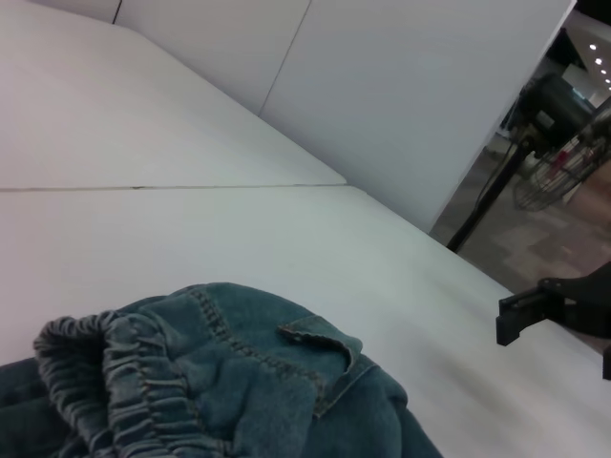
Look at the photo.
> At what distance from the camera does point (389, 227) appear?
83.5 centimeters.
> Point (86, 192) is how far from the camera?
50.8 centimeters.
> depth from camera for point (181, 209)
56.6 centimeters.
